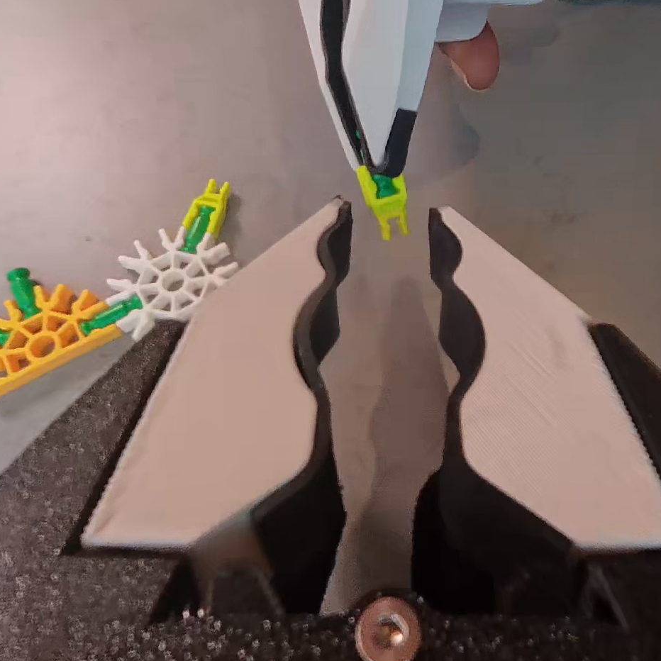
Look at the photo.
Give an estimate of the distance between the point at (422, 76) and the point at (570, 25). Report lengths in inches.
5.2 inches

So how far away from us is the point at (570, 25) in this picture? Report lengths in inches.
8.2 inches

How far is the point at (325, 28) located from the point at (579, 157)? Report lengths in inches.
4.1 inches

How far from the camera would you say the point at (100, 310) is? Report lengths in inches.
6.9 inches

